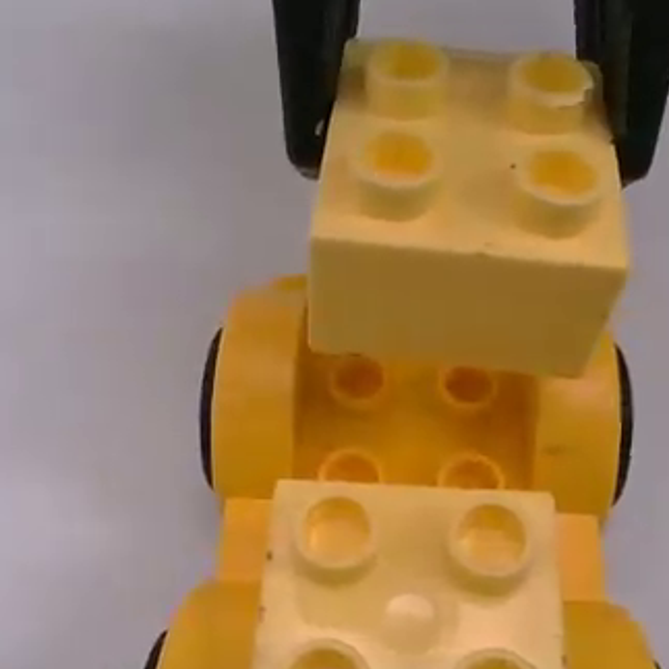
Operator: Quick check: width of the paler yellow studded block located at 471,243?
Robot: ~3.1 centimetres.
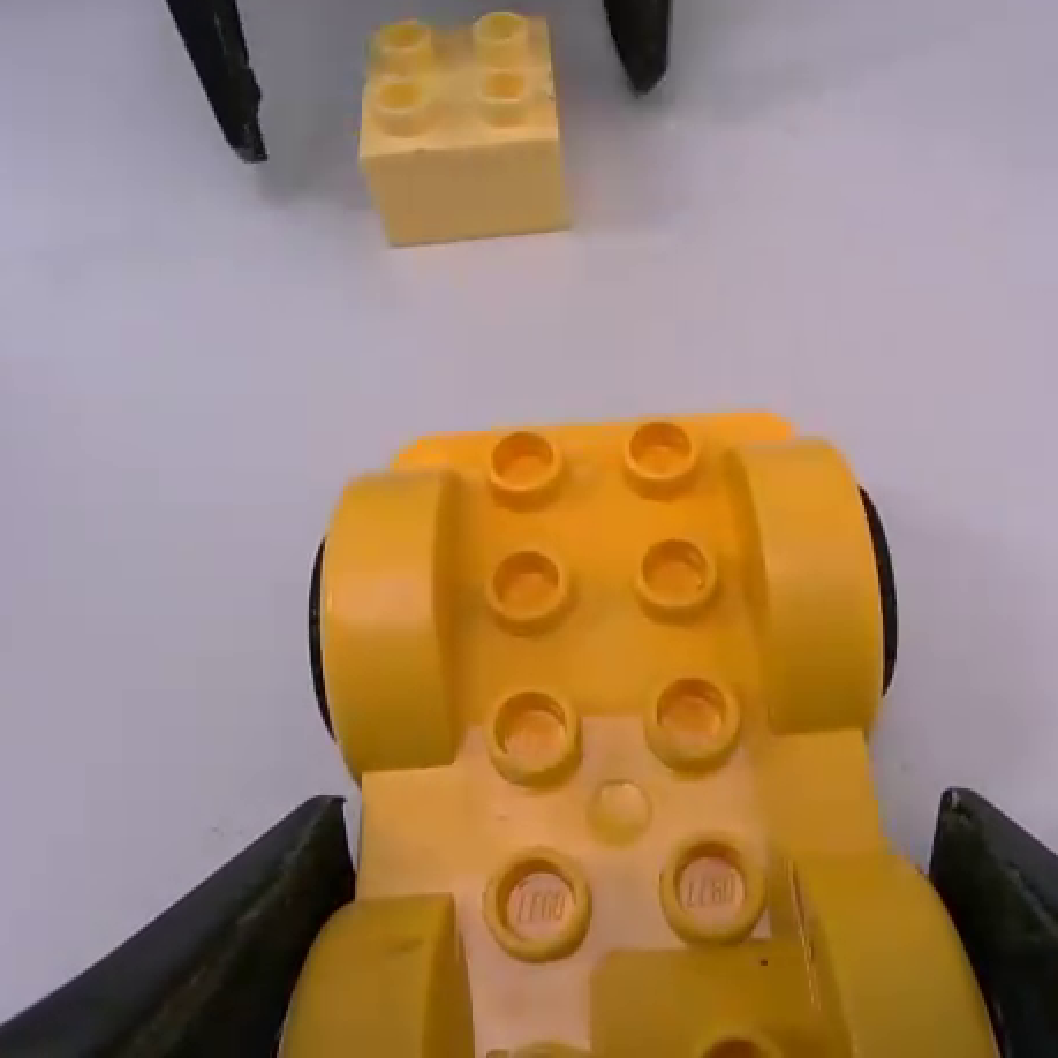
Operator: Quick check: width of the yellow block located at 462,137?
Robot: ~3.2 centimetres.
